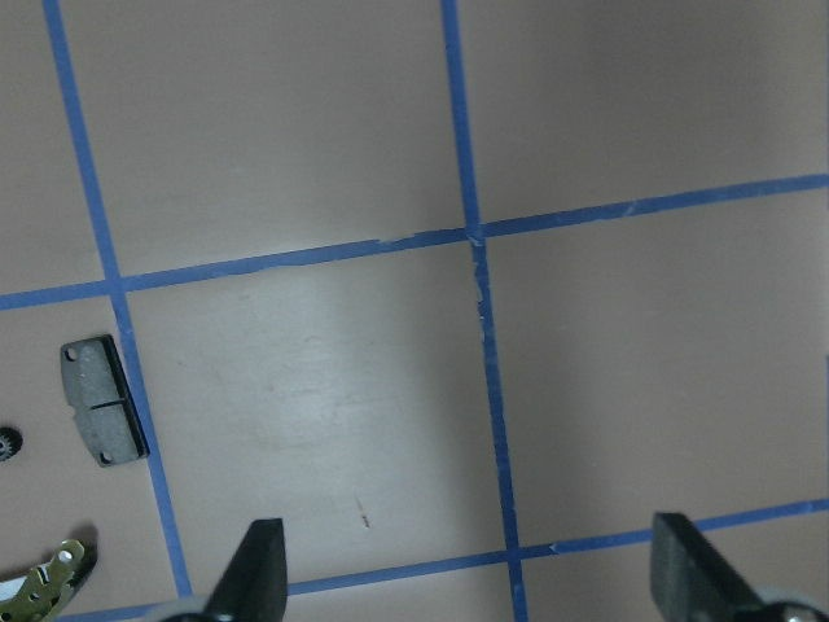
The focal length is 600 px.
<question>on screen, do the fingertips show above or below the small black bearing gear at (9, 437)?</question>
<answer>The fingertips appear below the small black bearing gear at (9, 437) in the 2D image.</answer>
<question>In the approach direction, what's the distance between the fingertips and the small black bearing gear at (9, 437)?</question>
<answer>Close to 23.9 centimeters.</answer>
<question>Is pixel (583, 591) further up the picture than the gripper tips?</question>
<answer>No.</answer>
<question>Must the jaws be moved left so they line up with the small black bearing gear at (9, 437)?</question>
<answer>yes</answer>
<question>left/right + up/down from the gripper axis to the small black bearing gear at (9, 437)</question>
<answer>It's 29.1 centimeters left and 5.4 centimeters down.</answer>
